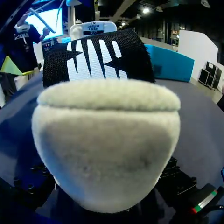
Which one is closer to the lens, the spot at <182, 73> or the spot at <173, 48>, in this image?
A. the spot at <182, 73>
B. the spot at <173, 48>
Answer: A
Which is the far one, the spot at <156, 65> or the spot at <56, 136>?
A. the spot at <156, 65>
B. the spot at <56, 136>
Answer: A
How much more distant from the viewpoint is the spot at <148, 39> than the spot at <175, 73>?
A. 454 cm
B. 872 cm
Answer: A
Give the depth of the spot at <158, 43> relative to the camera.
A. 235 cm
B. 114 cm
C. 55 cm
D. 484 cm
Answer: D
How far is the spot at <158, 43> to the spot at <182, 73>?
A. 684 cm
B. 373 cm
C. 1255 cm
Answer: A
If I drew a straight line from the spot at <173, 48> to the spot at <156, 65>, how long would it be?
A. 714 cm
B. 128 cm
C. 403 cm
D. 227 cm
Answer: A
For the log: distance between the spot at <148, 39> and the spot at <56, 136>?
A. 330 cm
B. 222 cm
C. 728 cm
D. 490 cm
Answer: C
